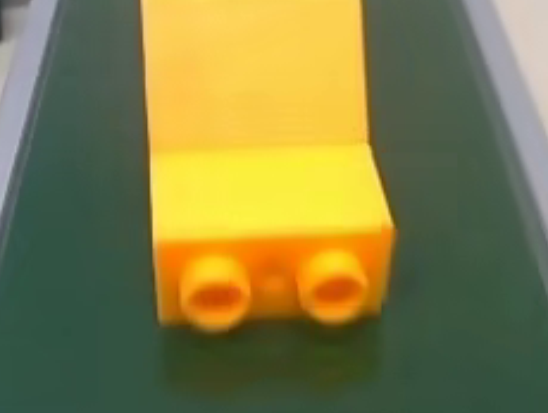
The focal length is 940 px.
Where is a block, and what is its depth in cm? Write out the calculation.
Location: (268, 235)
Endpoints: (152, 243), (390, 233)
Span in the image = √((390 - 152)² + (243 - 233)²) = 238 px
Actual span ≈ 3.0 cm
Depth = focal length × actual span / span in the image = 940 × 3.0 / 238 = 11.8 cm
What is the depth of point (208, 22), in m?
0.123
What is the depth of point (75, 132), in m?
0.169
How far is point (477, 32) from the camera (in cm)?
19.9
